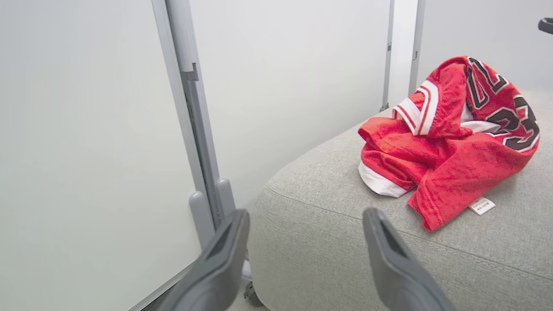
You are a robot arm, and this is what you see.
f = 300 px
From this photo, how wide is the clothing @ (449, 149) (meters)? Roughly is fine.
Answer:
0.21 m.
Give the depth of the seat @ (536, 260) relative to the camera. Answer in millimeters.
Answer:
289 mm.
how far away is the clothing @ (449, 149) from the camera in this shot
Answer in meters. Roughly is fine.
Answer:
0.36 m.
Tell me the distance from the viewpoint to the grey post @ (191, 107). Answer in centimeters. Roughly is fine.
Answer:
62 cm.
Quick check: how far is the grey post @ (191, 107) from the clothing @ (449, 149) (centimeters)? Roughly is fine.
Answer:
51 cm.
